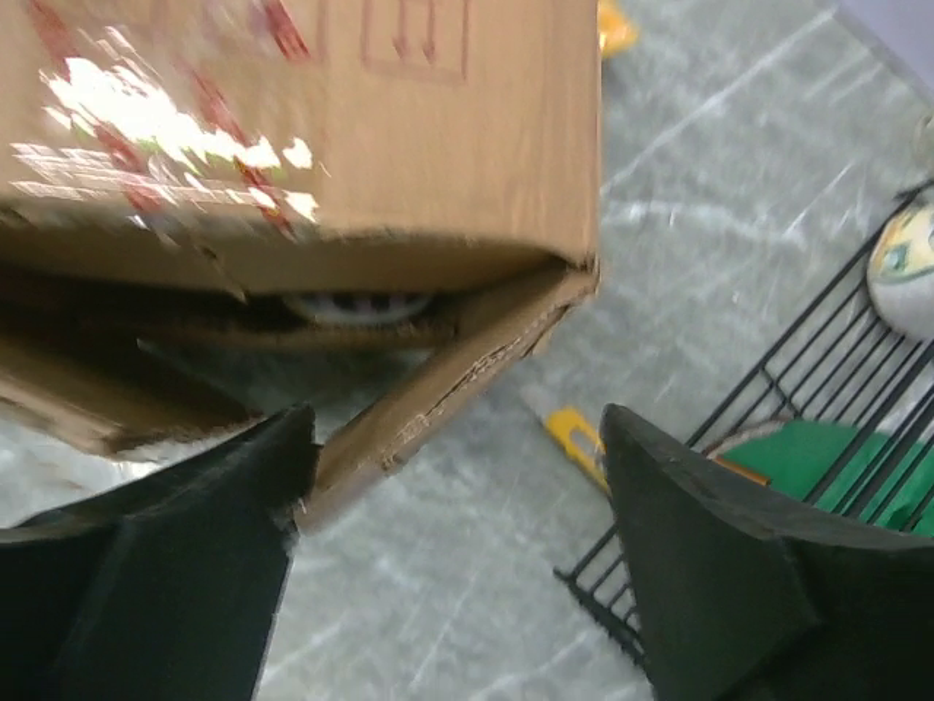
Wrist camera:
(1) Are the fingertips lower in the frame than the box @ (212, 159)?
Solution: Yes.
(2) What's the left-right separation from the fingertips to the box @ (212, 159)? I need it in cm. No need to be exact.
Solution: Looks like 5 centimetres left.
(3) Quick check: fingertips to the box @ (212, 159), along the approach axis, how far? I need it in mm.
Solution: Roughly 14 millimetres ahead of the tips.
